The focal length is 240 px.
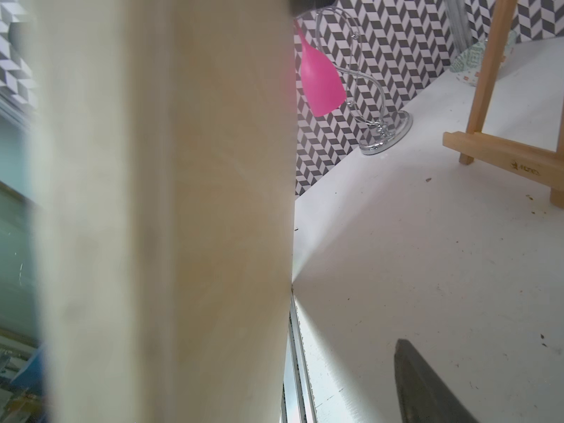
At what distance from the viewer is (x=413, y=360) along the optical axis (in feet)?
0.238

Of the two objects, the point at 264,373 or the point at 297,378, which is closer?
the point at 264,373

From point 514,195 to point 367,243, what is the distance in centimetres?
19.5

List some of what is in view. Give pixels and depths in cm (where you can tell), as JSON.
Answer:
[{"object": "board", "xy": [164, 220]}, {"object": "bare wooden easel", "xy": [523, 153], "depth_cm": 23.7}]

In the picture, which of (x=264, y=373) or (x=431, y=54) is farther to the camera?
(x=431, y=54)

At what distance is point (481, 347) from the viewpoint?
0.669ft

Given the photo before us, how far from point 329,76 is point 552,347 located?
1.600ft

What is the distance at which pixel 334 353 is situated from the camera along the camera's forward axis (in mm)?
297

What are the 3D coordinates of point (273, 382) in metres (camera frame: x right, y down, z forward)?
(-0.003, 0.054, 0.078)

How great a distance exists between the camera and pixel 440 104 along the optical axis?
0.510 m

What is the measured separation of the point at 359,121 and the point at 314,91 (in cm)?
25.3

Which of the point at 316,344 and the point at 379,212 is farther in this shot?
the point at 379,212

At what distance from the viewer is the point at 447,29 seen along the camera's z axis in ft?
2.008

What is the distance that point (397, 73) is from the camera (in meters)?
0.639

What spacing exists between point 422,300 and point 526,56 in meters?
0.522

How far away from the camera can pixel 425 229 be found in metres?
0.326

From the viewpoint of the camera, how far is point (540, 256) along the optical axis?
21.8cm

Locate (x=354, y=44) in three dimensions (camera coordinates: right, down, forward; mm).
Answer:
(187, -398, 603)
